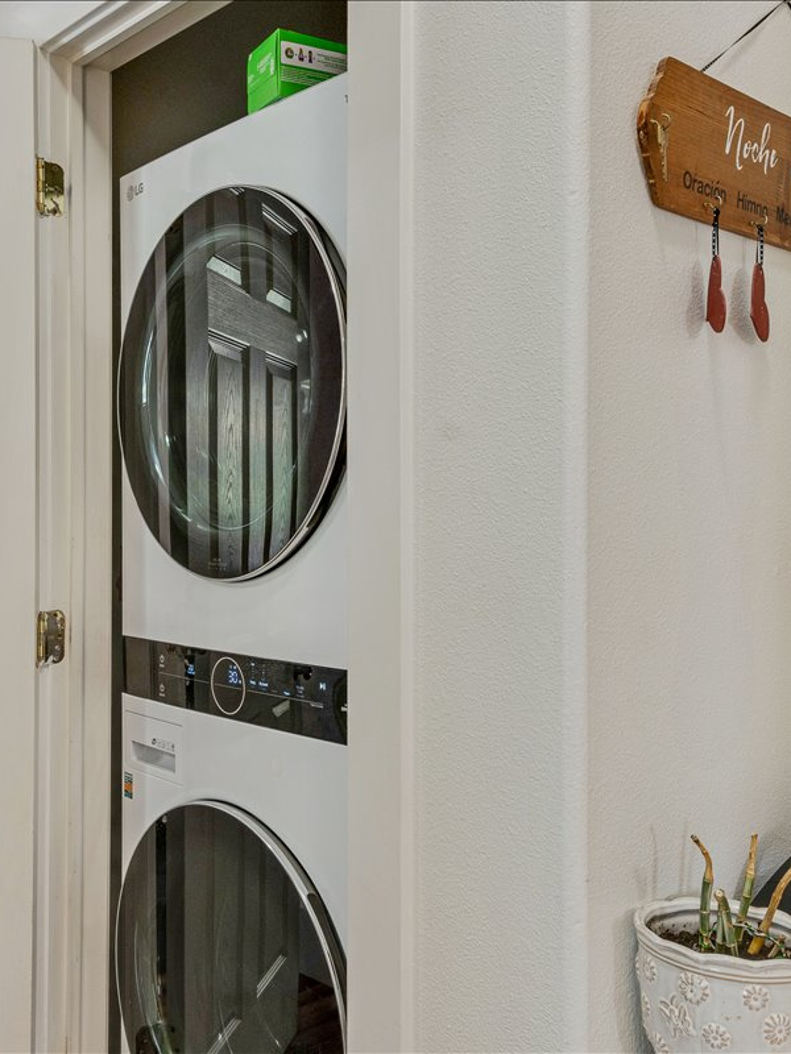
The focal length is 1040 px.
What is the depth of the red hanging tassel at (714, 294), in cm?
100.0
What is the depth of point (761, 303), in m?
1.04
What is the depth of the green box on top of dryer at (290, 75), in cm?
138.7
